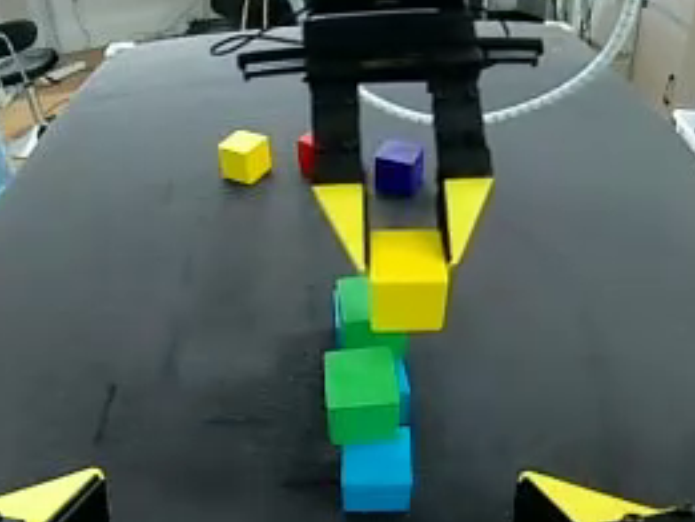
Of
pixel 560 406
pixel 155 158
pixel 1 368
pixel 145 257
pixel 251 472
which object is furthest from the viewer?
pixel 155 158

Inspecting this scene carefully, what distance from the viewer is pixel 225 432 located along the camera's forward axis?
28.1cm

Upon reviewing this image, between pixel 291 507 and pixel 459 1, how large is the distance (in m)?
0.244

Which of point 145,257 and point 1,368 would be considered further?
point 145,257

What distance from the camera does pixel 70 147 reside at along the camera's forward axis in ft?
1.724

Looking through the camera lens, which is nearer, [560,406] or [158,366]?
[560,406]

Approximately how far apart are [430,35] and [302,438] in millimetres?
205

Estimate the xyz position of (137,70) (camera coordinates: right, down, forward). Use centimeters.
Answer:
(-27.6, -25.6, 67.9)

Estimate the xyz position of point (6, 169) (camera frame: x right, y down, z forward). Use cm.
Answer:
(-128.1, -35.9, 182.2)

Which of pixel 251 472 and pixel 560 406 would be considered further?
pixel 560 406

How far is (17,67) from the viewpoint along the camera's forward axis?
1864mm

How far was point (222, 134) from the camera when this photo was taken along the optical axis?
52.3cm

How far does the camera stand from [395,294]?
22.2 cm

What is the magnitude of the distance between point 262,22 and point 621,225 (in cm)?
185.4

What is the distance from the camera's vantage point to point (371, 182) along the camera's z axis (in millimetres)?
450

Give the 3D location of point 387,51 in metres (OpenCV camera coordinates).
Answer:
(0.018, -0.092, 0.234)

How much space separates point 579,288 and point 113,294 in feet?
1.037

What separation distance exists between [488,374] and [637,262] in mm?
161

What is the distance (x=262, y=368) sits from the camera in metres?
0.313

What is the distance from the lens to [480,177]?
0.740 ft

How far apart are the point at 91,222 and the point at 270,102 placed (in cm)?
23.8

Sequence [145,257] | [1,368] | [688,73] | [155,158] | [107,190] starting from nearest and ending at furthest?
[1,368]
[145,257]
[107,190]
[155,158]
[688,73]

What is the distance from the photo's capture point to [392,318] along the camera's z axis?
0.229 metres
